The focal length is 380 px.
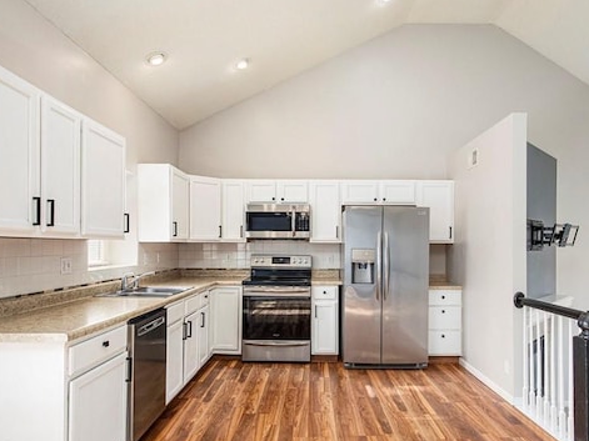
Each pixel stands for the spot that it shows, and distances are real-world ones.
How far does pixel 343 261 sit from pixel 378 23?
9.68ft

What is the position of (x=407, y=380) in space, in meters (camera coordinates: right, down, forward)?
(1.15, 1.63, 3.68)

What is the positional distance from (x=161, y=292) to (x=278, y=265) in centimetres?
166

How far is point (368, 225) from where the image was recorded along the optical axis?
4127mm

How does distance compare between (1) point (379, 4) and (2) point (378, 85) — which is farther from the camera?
(2) point (378, 85)

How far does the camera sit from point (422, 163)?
16.4 feet

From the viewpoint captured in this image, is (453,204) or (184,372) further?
(453,204)

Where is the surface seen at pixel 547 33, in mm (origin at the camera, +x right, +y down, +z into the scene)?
(3061, -2254, 4535)

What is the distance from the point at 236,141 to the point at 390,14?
2448 millimetres

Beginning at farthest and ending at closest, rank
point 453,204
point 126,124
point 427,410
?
point 453,204
point 126,124
point 427,410

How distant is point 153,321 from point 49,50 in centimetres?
195

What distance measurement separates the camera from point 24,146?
1.97 metres

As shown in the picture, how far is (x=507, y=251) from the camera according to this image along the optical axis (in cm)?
318

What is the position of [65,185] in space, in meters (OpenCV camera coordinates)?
(-1.29, -0.19, 2.27)

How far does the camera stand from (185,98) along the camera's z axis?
4.47 meters

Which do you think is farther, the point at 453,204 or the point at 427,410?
the point at 453,204

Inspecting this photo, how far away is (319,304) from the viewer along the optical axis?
4.37 metres

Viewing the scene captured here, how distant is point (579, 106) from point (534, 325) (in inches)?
136

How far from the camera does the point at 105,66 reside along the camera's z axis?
3420mm

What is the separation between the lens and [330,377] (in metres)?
3.77

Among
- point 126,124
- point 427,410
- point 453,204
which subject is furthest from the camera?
point 453,204

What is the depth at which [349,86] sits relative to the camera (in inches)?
202

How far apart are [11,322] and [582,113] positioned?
244 inches
